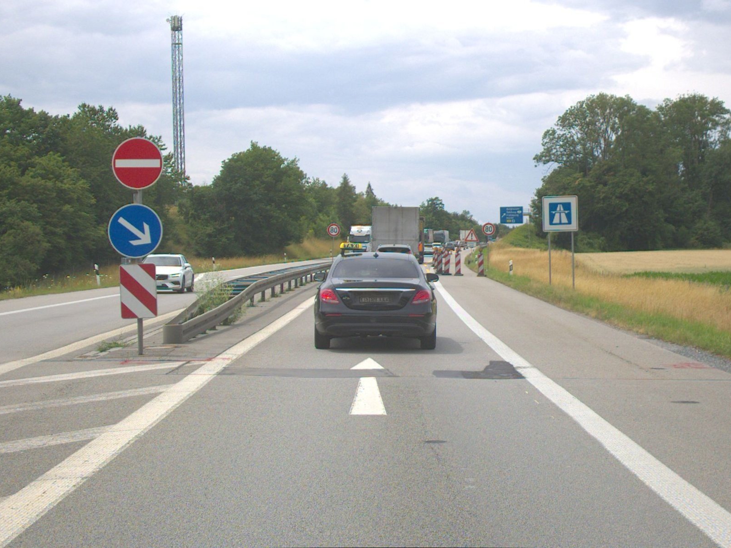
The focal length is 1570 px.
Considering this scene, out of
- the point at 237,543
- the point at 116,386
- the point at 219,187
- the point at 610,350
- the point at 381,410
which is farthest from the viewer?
the point at 610,350

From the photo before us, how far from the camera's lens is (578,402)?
1597cm

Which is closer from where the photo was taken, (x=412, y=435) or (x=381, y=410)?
(x=412, y=435)

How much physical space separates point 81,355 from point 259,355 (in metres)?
2.50

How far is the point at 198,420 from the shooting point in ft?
45.7

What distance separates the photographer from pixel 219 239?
71.7ft

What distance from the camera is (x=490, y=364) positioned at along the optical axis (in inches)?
844

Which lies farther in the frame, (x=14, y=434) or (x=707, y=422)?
(x=707, y=422)

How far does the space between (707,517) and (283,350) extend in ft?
48.9

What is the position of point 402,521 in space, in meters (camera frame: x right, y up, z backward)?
(0.21, -1.38, -8.79)

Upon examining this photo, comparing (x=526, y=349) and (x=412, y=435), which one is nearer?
(x=412, y=435)

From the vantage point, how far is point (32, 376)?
60.4 feet

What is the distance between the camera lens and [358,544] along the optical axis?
817 cm

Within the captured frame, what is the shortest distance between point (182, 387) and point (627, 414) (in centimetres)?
513

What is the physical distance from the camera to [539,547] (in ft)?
26.8

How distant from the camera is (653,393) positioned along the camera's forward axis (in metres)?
17.1

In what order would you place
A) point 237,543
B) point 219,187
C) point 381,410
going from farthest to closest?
point 219,187 > point 381,410 > point 237,543

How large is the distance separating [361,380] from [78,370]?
140 inches

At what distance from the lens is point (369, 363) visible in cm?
2085

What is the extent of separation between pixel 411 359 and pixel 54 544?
13.9 metres

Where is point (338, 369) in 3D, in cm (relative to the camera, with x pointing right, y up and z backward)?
(-34, -121, -1994)

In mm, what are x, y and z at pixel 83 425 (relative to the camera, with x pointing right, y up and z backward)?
(-2411, -1290, -13428)

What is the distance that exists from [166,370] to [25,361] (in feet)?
7.08
